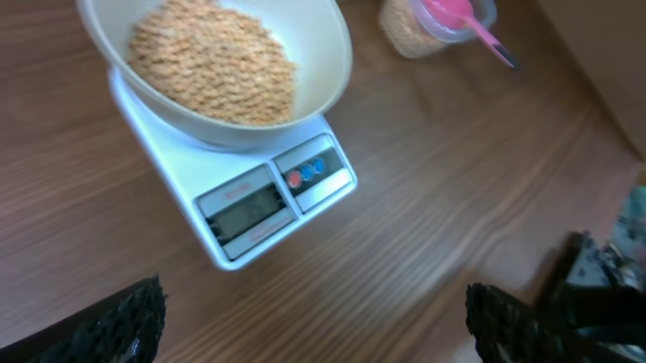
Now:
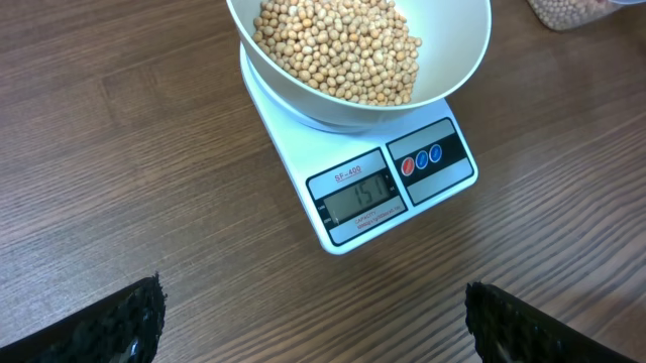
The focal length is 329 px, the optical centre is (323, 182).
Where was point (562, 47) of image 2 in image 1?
[413, 73]
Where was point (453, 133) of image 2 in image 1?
[332, 146]
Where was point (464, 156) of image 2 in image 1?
[344, 166]
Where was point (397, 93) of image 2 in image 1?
[277, 112]
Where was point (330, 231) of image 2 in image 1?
[224, 247]
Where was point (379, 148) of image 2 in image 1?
[265, 164]
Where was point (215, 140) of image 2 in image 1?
[88, 165]
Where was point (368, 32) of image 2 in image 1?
[247, 56]
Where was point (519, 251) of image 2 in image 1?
[395, 244]
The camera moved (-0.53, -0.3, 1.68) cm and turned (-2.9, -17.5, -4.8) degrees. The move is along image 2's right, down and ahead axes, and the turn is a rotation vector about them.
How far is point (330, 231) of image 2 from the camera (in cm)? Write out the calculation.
Same point in image 1: (224, 247)
Lens distortion: small
With the camera's turn undone = (224, 247) rotated by (2.9, 17.5, 4.8) degrees = (324, 223)
Shift in y = 223 - 231 = -8 px, too small to triangulate
Estimated depth ≈ 24.1 cm
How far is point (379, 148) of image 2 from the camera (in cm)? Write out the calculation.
Same point in image 1: (265, 164)
Lens distortion: small
With the camera's turn undone = (265, 164) rotated by (2.9, 17.5, 4.8) degrees = (369, 147)
Shift in x = 369 - 379 = -10 px
Pixels from centre = 369 - 323 = 46 px
Depth = (focal length × move right - pixels from centre × move ahead) / shift = (329 × (-0.53) - 46 × 1.68) / (-10) = (-174.37 - 77.28) / (-10) = -251.65 / (-10) = 25.2 cm
